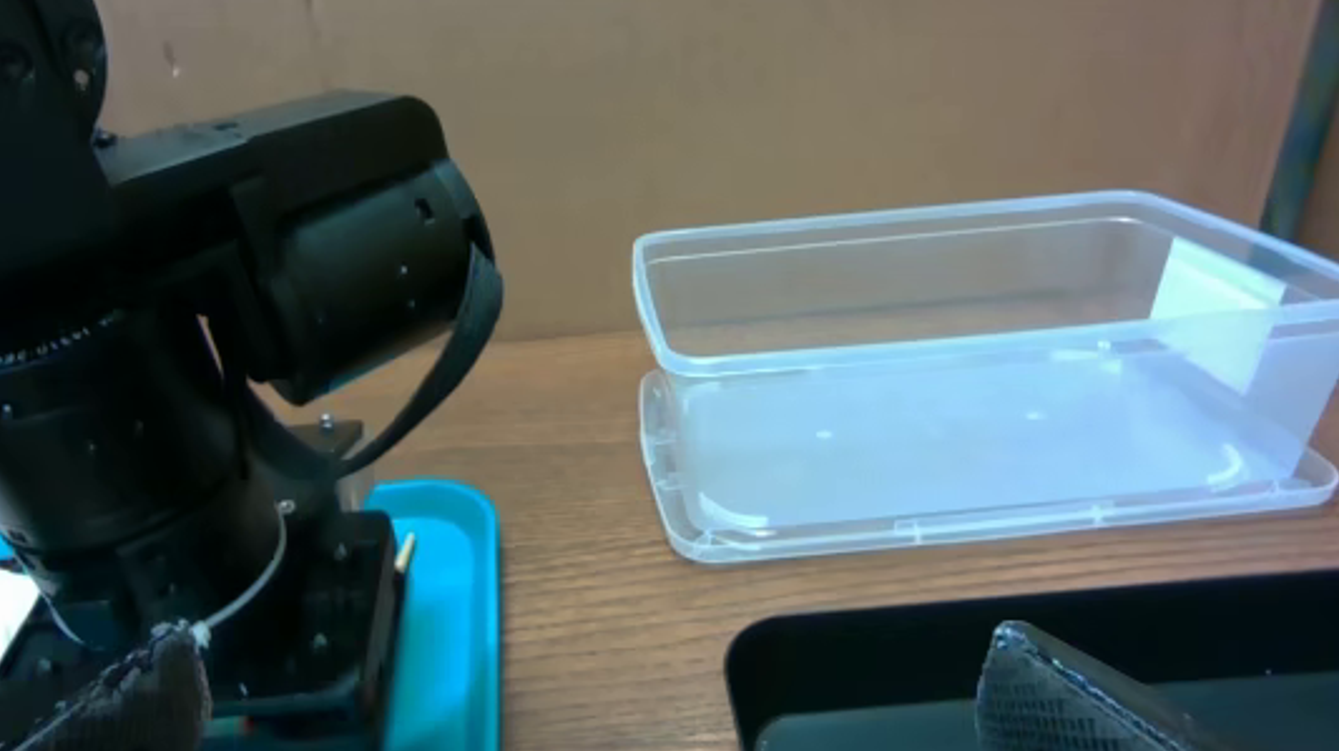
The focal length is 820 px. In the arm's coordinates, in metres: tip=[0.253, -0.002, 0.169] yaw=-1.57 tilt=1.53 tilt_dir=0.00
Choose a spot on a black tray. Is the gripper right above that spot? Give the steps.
Black tray: at (1267, 649)
Where the gripper would land: below the image
Offset right in the image ≈ 0.233 m
Offset up in the image ≈ 0.151 m
Image right, in the arm's axes = (cos(yaw), sin(yaw)) = (cos(-1.57), sin(-1.57)) = (0.001, -1.000)
Image up, in the arm's axes = (-sin(yaw), cos(yaw)) = (1.000, 0.001)
Move = offset right * image right + offset up * image up = 0.233 * (0.001, -1.000) + 0.151 * (1.000, 0.001) = (0.151, -0.233) m
New position = tip + move = (0.253, -0.002) + (0.151, -0.233) = (0.404, -0.235) m
Distance to move = sqrt(0.151^2 + (-0.233)^2) = 0.278 m
Lined up (within 0.02 m)? 0.278 >= 0.02, so no
